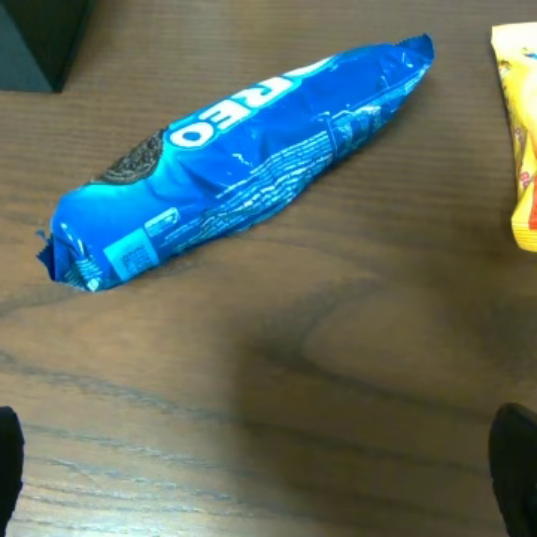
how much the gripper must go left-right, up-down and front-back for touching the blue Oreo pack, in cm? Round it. left 2cm; up 2cm; forward 12cm
